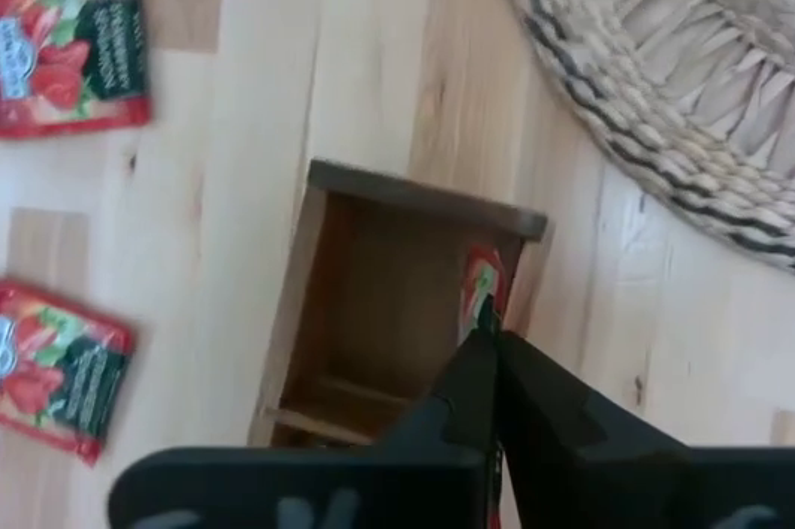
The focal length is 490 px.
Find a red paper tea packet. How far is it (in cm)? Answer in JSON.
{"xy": [48, 350], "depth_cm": 20.7}
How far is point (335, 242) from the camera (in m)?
0.168
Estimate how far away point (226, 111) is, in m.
0.199
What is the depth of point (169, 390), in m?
0.208
